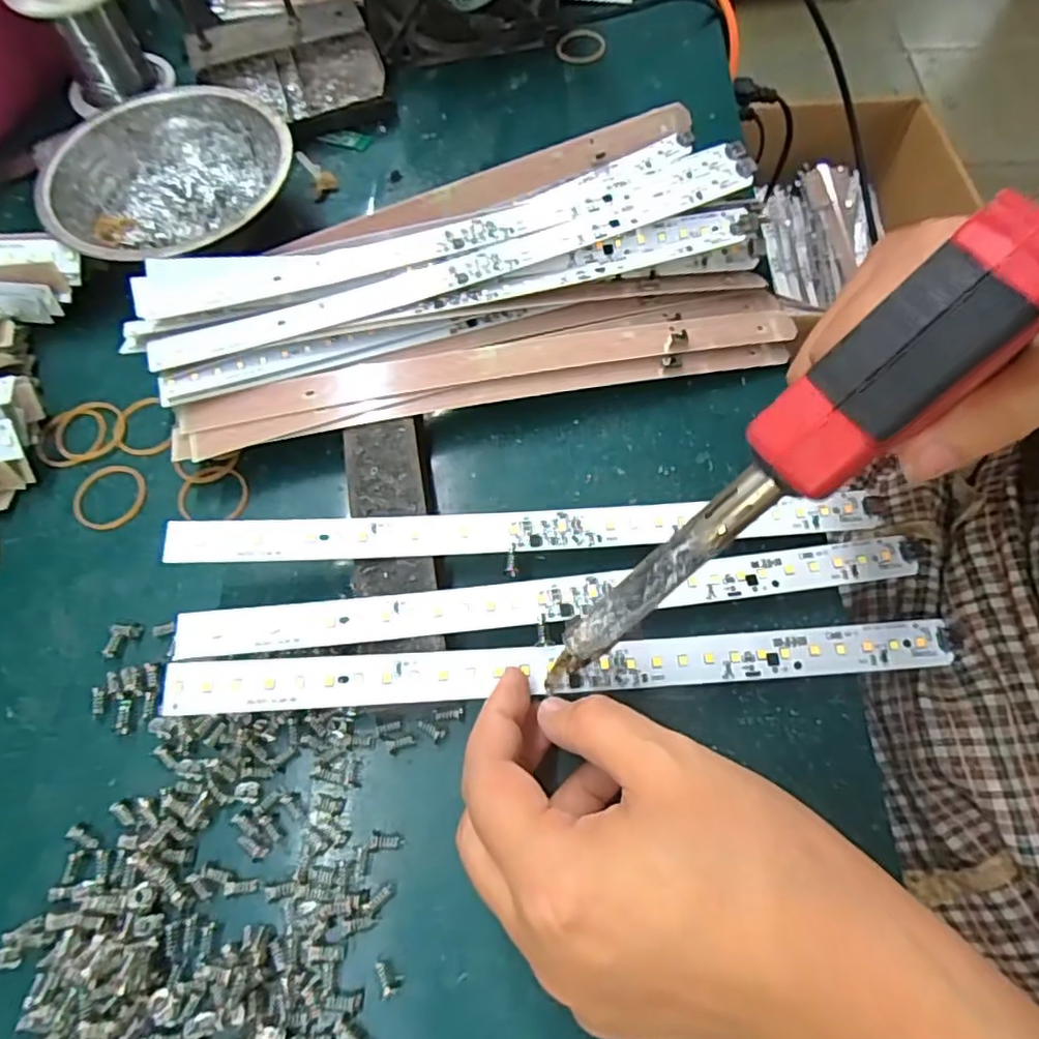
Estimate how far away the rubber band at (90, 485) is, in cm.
29.9
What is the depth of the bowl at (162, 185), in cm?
35.4
